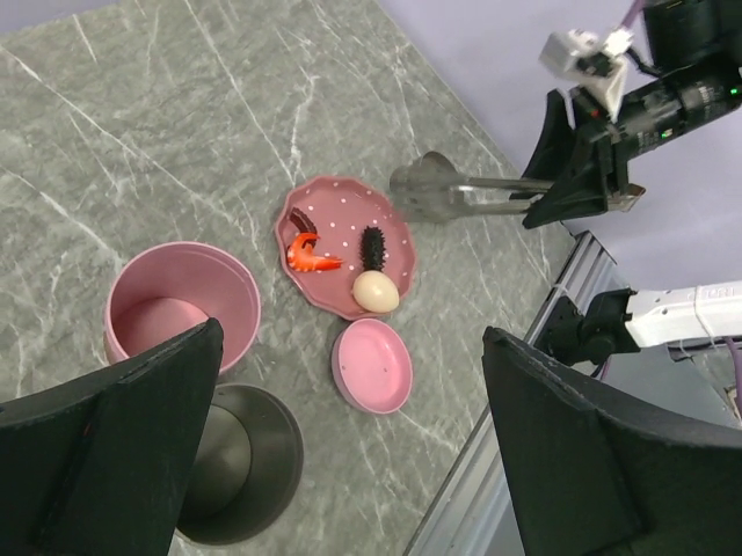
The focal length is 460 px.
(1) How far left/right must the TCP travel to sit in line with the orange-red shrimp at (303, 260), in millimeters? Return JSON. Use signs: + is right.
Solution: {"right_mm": -75}
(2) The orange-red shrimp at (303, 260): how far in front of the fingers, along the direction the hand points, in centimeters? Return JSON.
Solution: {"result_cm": 27.5}
